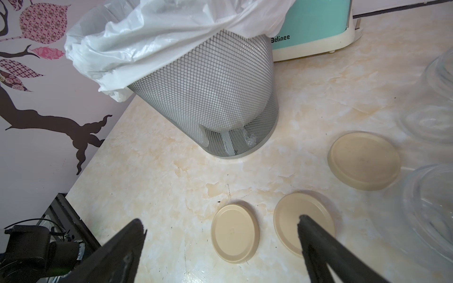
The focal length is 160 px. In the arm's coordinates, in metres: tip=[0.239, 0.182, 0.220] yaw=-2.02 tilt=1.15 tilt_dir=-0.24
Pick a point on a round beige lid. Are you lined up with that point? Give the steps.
Round beige lid: pixel (235, 231)
Spot straight below the gripper: (277, 249)
Offset right in the image ≈ -0.065 m
Offset up in the image ≈ 0.025 m
Image right, in the arm's axes = (cos(yaw), sin(yaw)) = (cos(-2.02), sin(-2.02)) = (-0.434, -0.901)
Image up, in the arm's axes = (-sin(yaw), cos(yaw)) = (0.901, -0.434)
Move = offset right × image right + offset up × image up = -0.065 × (-0.434, -0.901) + 0.025 × (0.901, -0.434) = (0.051, 0.048) m
Target = tip + move = (0.239, 0.182) + (0.051, 0.048) = (0.290, 0.230) m
Length of the move = √(0.051² + 0.048²) = 0.070 m
Lined up (within 0.02 m)? 0.070 ≥ 0.02, so no
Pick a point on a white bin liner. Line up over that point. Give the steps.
White bin liner: pixel (129, 36)
Spot straight below the gripper: (277, 249)
Offset right in the image ≈ -0.046 m
Offset up in the image ≈ 0.117 m
Image right, in the arm's axes = (cos(yaw), sin(yaw)) = (cos(-2.02), sin(-2.02)) = (-0.434, -0.901)
Image up, in the arm's axes = (-sin(yaw), cos(yaw)) = (0.901, -0.434)
Move = offset right × image right + offset up × image up = -0.046 × (-0.434, -0.901) + 0.117 × (0.901, -0.434) = (0.125, -0.009) m
Target = tip + move = (0.239, 0.182) + (0.125, -0.009) = (0.364, 0.173) m
Length of the move = √(0.125² + (-0.009)²) = 0.125 m
Lined up before the move (within 0.02 m)? 0.125 ≥ 0.02, so no
